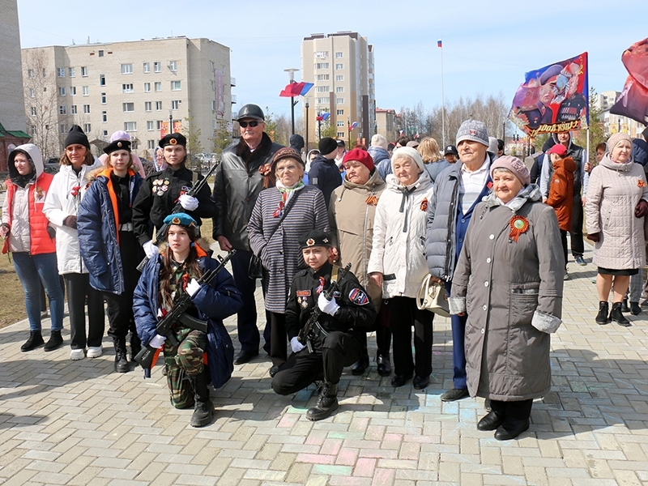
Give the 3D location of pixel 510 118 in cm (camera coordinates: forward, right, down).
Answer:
(1215, 368, -245)

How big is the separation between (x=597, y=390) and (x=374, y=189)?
2.41 m

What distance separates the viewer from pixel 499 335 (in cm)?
399

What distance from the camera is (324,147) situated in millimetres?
8867

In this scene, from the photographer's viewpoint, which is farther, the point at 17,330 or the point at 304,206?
the point at 17,330

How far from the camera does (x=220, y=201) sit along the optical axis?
595 cm

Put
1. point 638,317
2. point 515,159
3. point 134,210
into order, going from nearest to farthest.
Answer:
point 515,159
point 134,210
point 638,317

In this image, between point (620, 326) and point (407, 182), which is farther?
point (620, 326)

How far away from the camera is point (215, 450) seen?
159 inches

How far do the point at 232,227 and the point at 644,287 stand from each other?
5263 millimetres

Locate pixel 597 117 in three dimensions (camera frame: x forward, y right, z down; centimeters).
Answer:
(2903, 1286, -589)

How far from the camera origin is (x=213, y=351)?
15.4 feet

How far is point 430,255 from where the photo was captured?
475cm

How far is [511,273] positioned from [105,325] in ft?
17.0

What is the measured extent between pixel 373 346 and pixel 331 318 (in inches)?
62.9

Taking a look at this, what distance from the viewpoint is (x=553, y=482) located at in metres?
3.48

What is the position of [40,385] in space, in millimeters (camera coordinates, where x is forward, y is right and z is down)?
(5398, -2477, 1244)

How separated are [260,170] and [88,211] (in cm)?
161

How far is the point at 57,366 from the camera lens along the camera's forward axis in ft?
19.3

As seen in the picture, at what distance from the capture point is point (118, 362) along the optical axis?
5.74 meters

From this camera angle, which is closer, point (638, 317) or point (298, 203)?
point (298, 203)

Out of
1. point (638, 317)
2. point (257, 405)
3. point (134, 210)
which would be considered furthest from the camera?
point (638, 317)

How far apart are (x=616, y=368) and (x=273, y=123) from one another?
39065 mm
